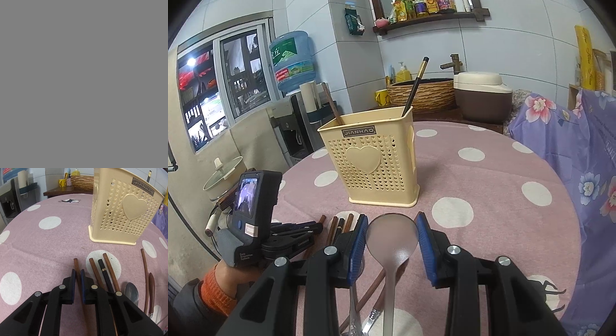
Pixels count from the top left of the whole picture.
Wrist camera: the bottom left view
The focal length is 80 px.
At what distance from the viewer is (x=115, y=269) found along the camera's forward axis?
13.9cm

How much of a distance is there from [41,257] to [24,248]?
0.191 feet

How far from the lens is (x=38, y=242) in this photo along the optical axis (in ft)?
0.521

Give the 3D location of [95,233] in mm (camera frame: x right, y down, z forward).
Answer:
(23, -37, 160)

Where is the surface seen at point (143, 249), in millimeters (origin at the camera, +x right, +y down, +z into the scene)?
(161, -6, 172)

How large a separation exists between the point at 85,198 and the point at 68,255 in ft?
1.214

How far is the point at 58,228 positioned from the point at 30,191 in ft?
2.426

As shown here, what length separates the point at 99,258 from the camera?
0.494 ft

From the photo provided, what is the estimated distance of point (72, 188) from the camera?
0.568 metres

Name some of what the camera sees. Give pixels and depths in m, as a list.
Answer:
- cream perforated plastic utensil basket [123, 217]: 0.119 m

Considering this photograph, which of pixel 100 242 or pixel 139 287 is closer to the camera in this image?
pixel 139 287

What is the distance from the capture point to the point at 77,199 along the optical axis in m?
0.348

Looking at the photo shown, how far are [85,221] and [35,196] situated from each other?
806 millimetres

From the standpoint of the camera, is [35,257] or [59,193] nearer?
[35,257]

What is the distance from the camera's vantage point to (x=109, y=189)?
0.081 metres

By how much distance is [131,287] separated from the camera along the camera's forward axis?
10.2 centimetres

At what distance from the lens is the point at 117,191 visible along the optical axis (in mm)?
81

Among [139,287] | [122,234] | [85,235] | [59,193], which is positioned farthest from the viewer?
[59,193]
